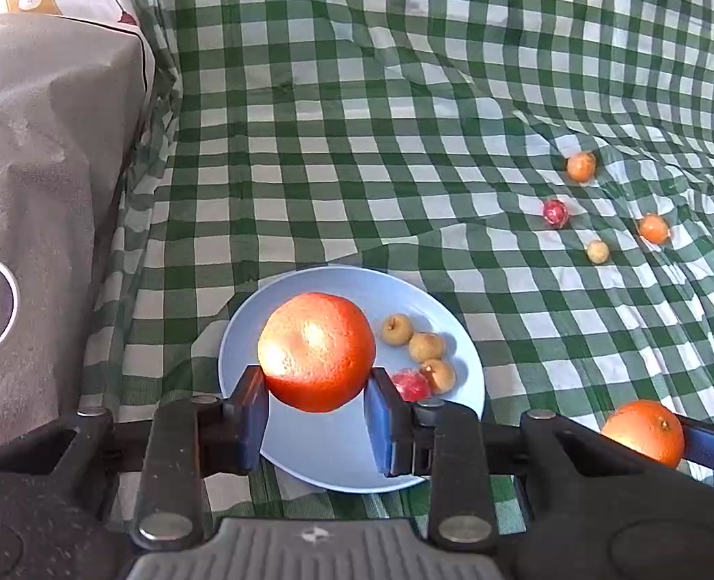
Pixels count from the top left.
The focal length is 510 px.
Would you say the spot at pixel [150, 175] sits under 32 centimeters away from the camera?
No
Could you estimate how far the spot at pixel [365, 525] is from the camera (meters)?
Close to 0.064 meters.
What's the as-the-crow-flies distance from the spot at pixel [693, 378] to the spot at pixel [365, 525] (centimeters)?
The distance is about 48.9 centimeters.
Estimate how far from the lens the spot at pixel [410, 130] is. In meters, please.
I'd say 0.604 meters.
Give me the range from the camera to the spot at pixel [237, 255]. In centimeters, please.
It's 43.6 centimeters away.
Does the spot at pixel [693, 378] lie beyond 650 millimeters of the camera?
No
